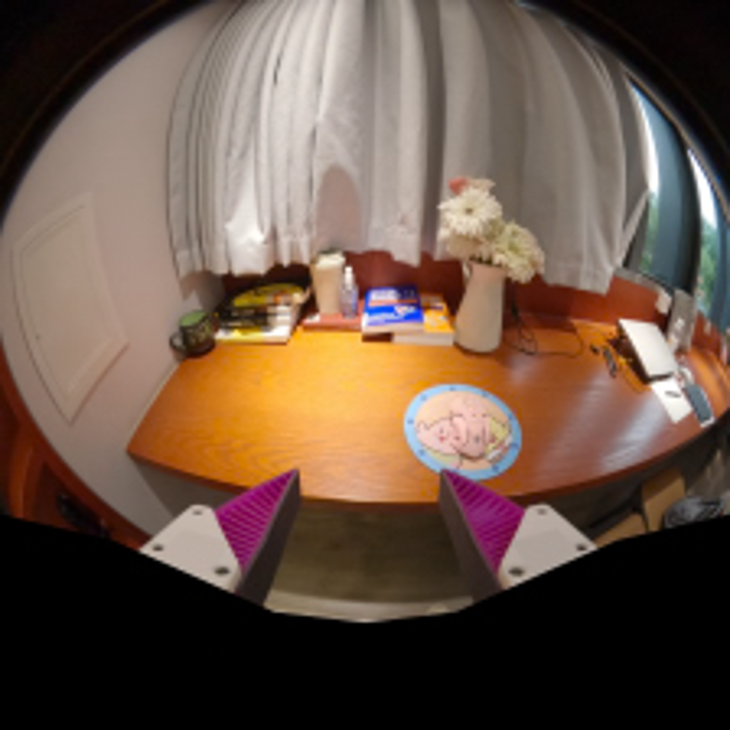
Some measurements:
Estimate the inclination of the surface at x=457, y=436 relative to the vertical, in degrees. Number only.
87
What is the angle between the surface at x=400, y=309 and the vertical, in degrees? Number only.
85
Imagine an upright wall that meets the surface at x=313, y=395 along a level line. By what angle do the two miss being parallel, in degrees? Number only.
90
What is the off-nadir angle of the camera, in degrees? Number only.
51
